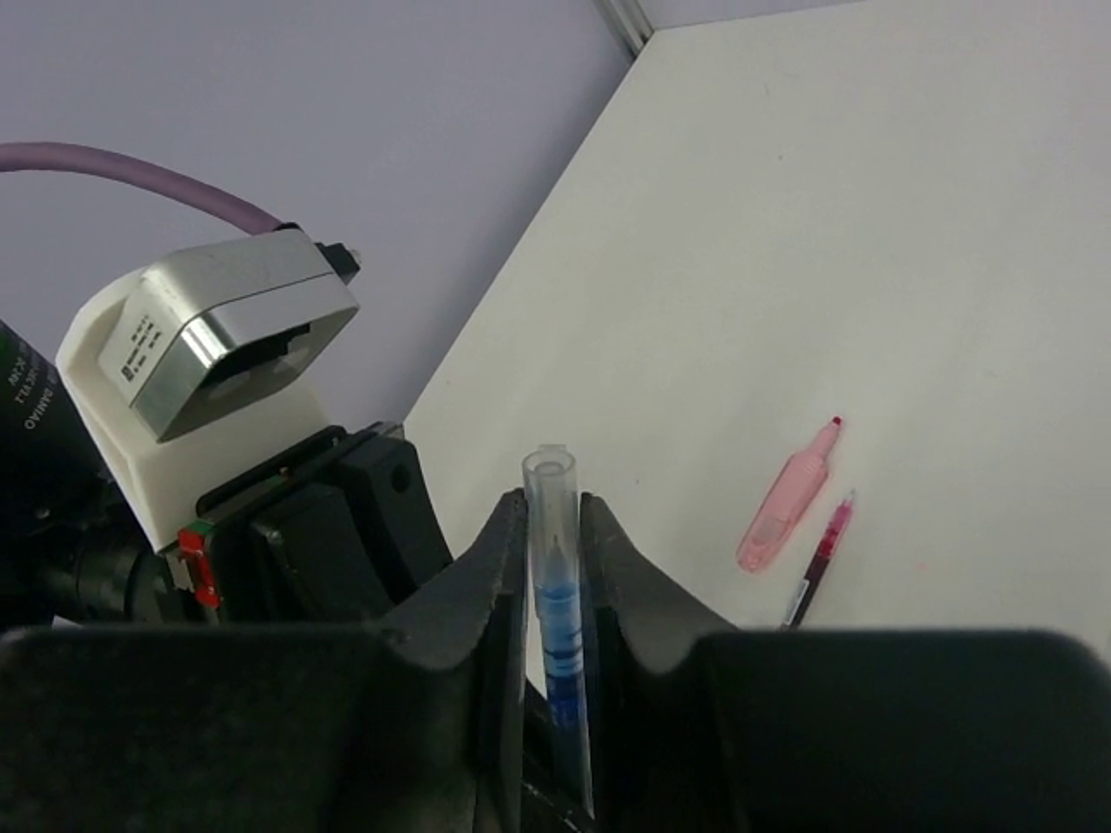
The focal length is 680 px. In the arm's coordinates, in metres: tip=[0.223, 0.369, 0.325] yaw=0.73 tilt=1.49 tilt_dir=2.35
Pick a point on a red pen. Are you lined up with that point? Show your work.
Red pen: pixel (820, 556)
Going straight down, the gripper lands at: (888, 731)
Gap right in the picture ≈ -0.012 m
Gap up in the picture ≈ 0.101 m
Picture right, in the arm's axes = (cos(yaw), sin(yaw)) = (cos(0.73), sin(0.73)) = (0.745, 0.667)
Picture up, in the arm's axes = (-sin(yaw), cos(yaw)) = (-0.667, 0.745)
Move = gap right × picture right + gap up × picture up = -0.012 × (0.745, 0.667) + 0.101 × (-0.667, 0.745) = (-0.076, 0.067) m
New position = tip + move = (0.223, 0.369) + (-0.076, 0.067) = (0.147, 0.436) m
Length of the move = √((-0.076)² + 0.067²) = 0.101 m
Lined up (within 0.02 m)? 0.101 ≥ 0.02, so no
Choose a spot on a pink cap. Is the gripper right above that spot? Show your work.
Pink cap: pixel (790, 498)
Going straight down, the gripper lands at: (888, 731)
Gap right in the picture ≈ -0.021 m
Gap up in the picture ≈ 0.140 m
Picture right, in the arm's axes = (cos(yaw), sin(yaw)) = (cos(0.73), sin(0.73)) = (0.745, 0.667)
Picture up, in the arm's axes = (-sin(yaw), cos(yaw)) = (-0.667, 0.745)
Move = gap right × picture right + gap up × picture up = -0.021 × (0.745, 0.667) + 0.140 × (-0.667, 0.745) = (-0.109, 0.090) m
New position = tip + move = (0.223, 0.369) + (-0.109, 0.090) = (0.114, 0.459) m
Length of the move = √((-0.109)² + 0.090²) = 0.141 m
Lined up (within 0.02 m)? 0.141 ≥ 0.02, so no
